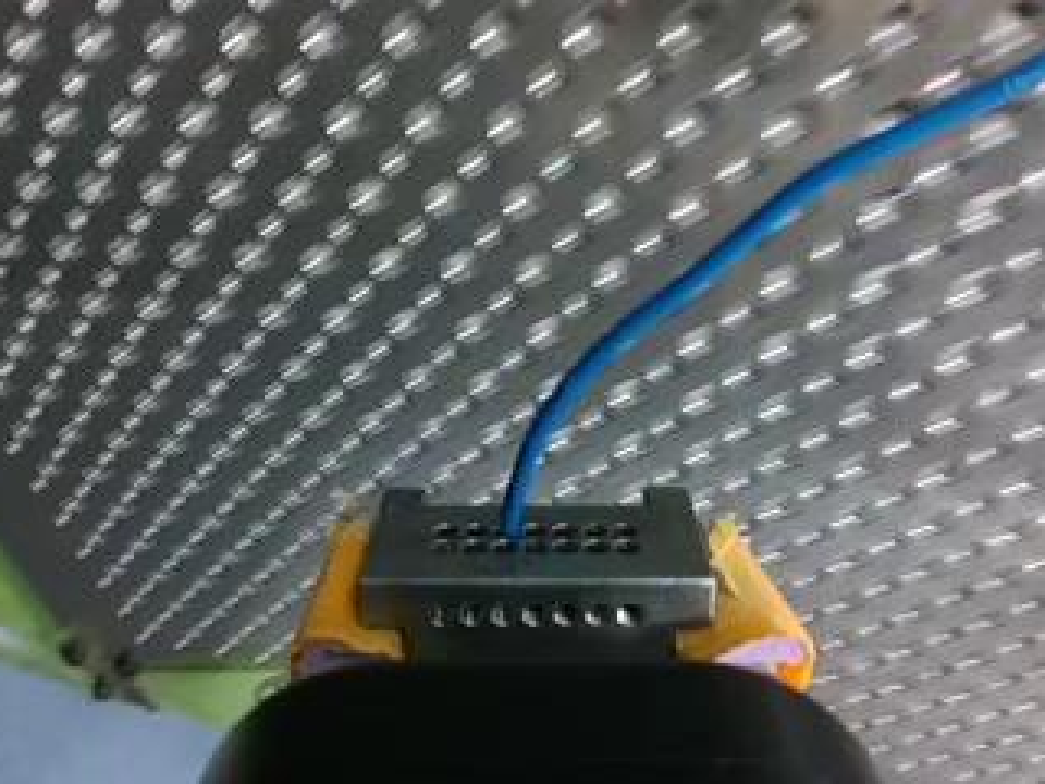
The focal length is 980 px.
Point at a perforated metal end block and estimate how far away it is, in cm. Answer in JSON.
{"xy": [586, 586], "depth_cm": 11.2}
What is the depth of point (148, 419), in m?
0.331
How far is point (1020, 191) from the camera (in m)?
0.201
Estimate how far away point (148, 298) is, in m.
0.289
